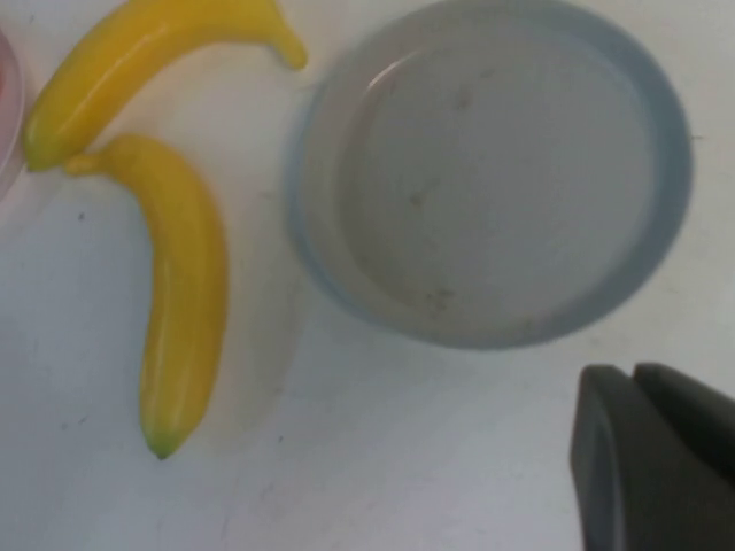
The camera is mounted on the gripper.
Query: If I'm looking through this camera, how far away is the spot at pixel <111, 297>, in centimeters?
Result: 37.6 cm, roughly.
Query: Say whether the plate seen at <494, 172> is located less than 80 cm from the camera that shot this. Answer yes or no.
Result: yes
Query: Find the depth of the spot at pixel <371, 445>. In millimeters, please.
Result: Around 322 mm.
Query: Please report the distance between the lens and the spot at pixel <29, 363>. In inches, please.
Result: Roughly 14.9 in from the viewpoint.
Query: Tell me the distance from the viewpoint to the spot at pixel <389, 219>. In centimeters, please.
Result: Its depth is about 34.5 cm.
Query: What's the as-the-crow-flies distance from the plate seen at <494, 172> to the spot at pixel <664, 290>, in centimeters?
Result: About 9.5 cm apart.
